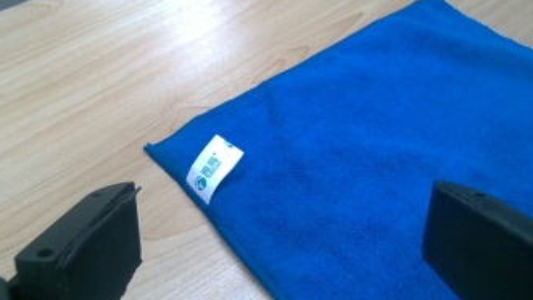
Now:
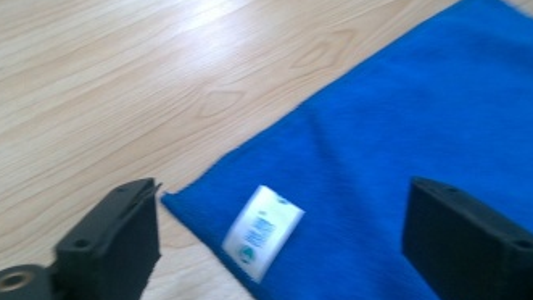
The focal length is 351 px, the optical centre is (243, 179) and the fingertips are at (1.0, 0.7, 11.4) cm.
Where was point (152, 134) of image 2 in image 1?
[131, 146]
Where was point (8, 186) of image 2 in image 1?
[12, 195]
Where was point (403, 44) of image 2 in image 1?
[355, 38]
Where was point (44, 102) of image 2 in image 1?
[39, 123]
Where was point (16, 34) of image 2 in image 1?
[13, 65]
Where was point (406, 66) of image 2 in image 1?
[356, 56]
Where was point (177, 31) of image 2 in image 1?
[154, 55]
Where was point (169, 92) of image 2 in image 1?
[146, 110]
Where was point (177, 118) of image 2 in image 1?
[153, 132]
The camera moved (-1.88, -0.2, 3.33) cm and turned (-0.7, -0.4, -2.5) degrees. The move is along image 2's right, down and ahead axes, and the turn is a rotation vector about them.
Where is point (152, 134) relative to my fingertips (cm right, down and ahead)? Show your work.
In image 1: (131, 146)
Lens distortion: small
Corrected for the turn = (131, 146) rotated by (0.7, 0.4, 2.5) degrees = (135, 137)
Shift in x = 135 - 152 = -17 px
Pixels from centre = 135 - 243 = -108 px
Depth = (focal length * move right - pixels from centre * move ahead) / shift = (351 * (-1.88) - (-108) * 3.33) / (-17) = (-659.88 - (-359.64)) / (-17) = -300.24 / (-17) = 17.7 cm
Right of the camera = (x - centre x) * depth / focal length = (152 - 243) * 17.7 / 351 = -4.6 cm
Down from the camera = (y - centre y) * depth / focal length = (134 - 179) * 17.7 / 351 = -2.3 cm
From the fingertips = (right, down, depth) - fingertips = (-4.6, -2.3, 17.7) - (1.0, 0.7, 11.4) = (-5.6, -3.0, 6.3) cm
Between the fingers? no
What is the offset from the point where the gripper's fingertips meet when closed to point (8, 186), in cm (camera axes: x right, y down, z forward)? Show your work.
In image 1: (12, 195)
Lens distortion: small
Corrected for the turn = (12, 195) rotated by (0.7, 0.4, 2.5) degrees = (15, 181)
Shift in x = 15 - 8 = 7 px, too small to triangulate
Estimated depth: about 16.3 cm
Right of the camera = (x - centre x) * depth / focal length = (8 - 243) * 16.3 / 351 = -10.9 cm
Down from the camera = (y - centre y) * depth / focal length = (186 - 179) * 16.3 / 351 = 0.3 cm
From the fingertips = (right, down, depth) - fingertips = (-10.9, 0.3, 16.3) - (1.0, 0.7, 11.4) = (-11.9, -0.4, 4.9) cm
Between the fingers? no
